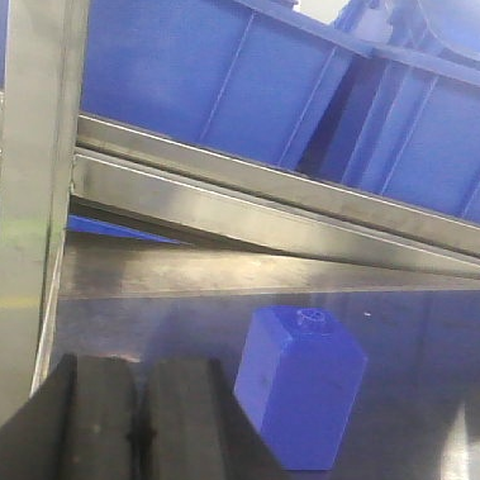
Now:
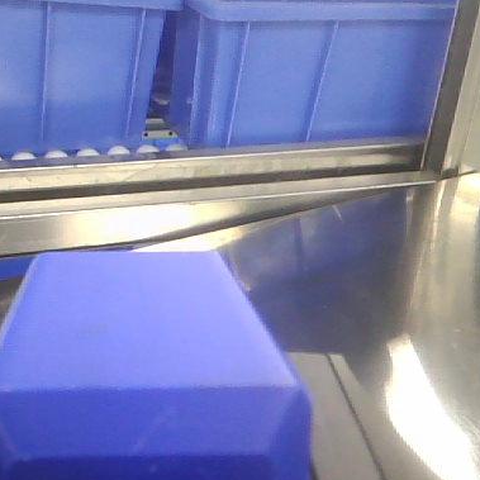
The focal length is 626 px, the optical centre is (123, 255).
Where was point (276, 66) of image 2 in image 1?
[451, 130]
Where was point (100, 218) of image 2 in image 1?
[243, 212]
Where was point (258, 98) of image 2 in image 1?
[425, 157]
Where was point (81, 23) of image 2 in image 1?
[273, 41]
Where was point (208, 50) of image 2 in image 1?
[387, 95]
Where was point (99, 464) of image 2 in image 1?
out of view
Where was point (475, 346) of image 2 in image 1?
out of view
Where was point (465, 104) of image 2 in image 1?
out of view
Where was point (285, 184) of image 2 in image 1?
[432, 248]
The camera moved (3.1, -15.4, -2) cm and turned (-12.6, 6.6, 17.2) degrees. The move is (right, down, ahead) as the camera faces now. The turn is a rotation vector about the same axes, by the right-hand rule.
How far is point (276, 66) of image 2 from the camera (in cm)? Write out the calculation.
In image 1: (451, 130)
Lens distortion: small
Without the rotation = (451, 130) rotated by (12.6, -6.6, -17.2) degrees = (315, -97)
Disparity in y = -97 − 66 = -163 px
Pixels from centre = -97 − 255 = -352 px
Depth = (focal length × move down − pixels from centre × move ahead) ÷ disparity = (626 × (-15.4) − (-352) × (-2)) ÷ (-163) = (-9640.4 − 704) ÷ (-163) = -10344.4 ÷ (-163) = 63.5 cm
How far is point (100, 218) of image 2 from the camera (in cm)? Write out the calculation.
In image 1: (243, 212)
Lens distortion: small
Without the rotation = (243, 212) rotated by (12.6, -6.6, -17.2) degrees = (134, 48)
Disparity in y = 48 − 218 = -170 px
Pixels from centre = 48 − 255 = -207 px
Depth = (focal length × move down − pixels from centre × move ahead) ÷ disparity = (626 × (-15.4) − (-207) × (-2)) ÷ (-170) = (-9640.4 − 414) ÷ (-170) = -10054.4 ÷ (-170) = 59.1 cm
